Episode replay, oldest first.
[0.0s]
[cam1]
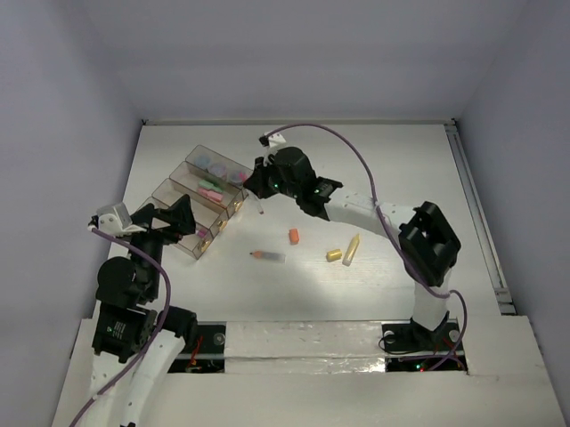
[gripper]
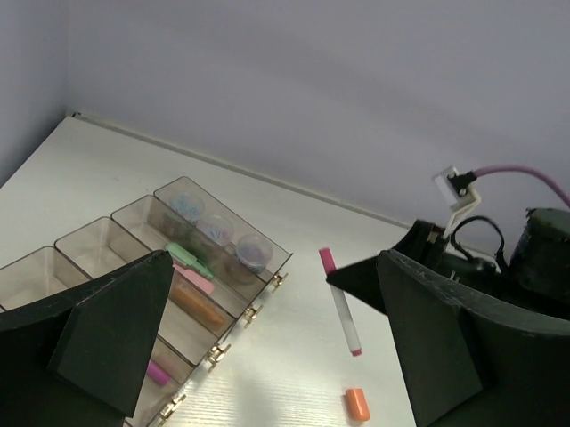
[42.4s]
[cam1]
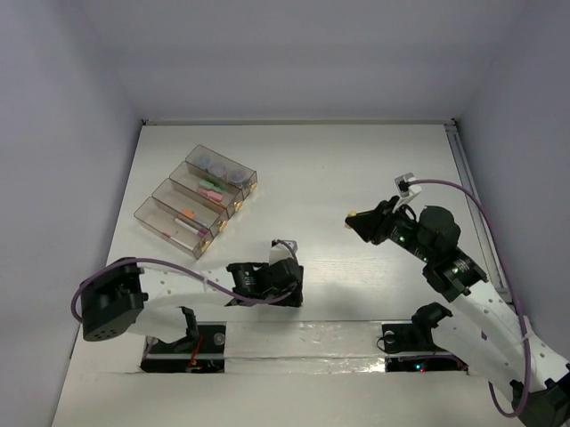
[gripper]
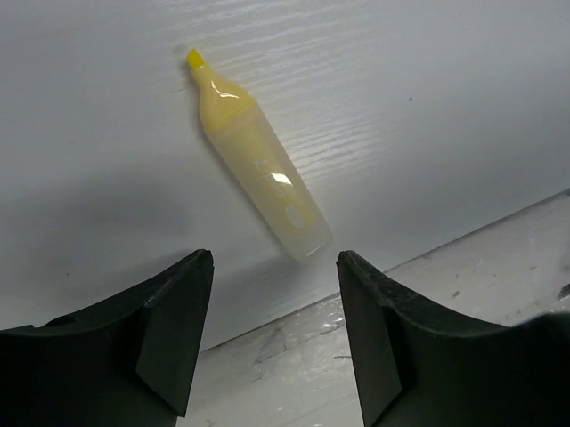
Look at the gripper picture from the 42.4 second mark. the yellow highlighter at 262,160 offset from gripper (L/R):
Left: 0.004 m.
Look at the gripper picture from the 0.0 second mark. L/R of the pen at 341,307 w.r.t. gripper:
Right.
